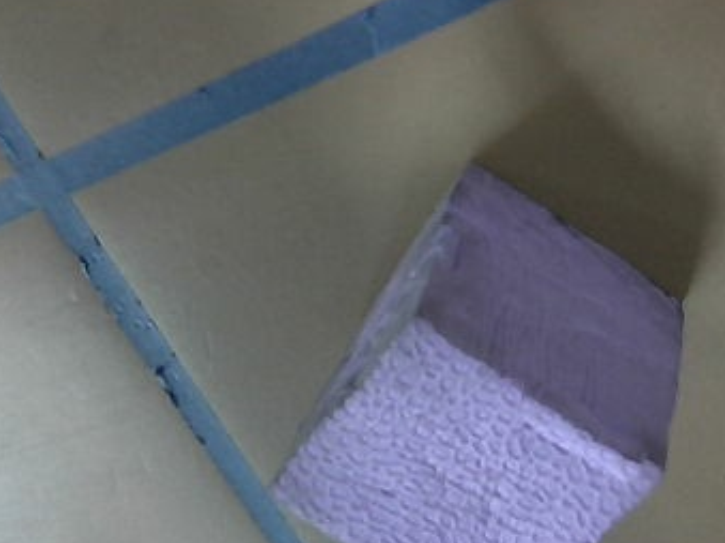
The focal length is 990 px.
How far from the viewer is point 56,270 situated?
26.4cm

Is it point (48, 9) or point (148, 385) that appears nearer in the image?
point (48, 9)

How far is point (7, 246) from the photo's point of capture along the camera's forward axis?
266mm

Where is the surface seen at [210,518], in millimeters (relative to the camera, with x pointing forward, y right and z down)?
(294, -44, 72)

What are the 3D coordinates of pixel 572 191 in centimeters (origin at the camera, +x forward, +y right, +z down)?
(21.1, 4.5, -1.7)

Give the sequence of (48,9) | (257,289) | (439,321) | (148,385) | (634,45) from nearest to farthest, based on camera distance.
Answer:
(439,321), (634,45), (48,9), (257,289), (148,385)

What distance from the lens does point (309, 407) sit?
0.26 meters

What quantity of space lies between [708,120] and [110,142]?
0.14 metres

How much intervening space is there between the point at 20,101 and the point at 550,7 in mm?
127

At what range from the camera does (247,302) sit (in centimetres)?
25.3

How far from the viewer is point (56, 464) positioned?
0.30 meters

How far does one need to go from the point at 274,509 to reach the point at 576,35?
0.526 ft

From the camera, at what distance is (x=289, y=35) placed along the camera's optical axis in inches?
8.40

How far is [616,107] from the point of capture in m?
0.20

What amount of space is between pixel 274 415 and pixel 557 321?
0.11 m

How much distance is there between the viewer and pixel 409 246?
0.751 feet

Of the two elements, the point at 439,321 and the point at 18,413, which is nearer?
the point at 439,321

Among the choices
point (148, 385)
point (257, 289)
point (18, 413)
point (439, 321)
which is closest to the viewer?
point (439, 321)

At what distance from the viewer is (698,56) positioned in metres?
0.19

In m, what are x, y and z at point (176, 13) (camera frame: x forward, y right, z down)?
(0.219, -0.040, -0.056)

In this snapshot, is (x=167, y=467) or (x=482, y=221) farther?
(x=167, y=467)

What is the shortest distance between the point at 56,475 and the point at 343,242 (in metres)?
0.13

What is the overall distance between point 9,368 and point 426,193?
137 mm
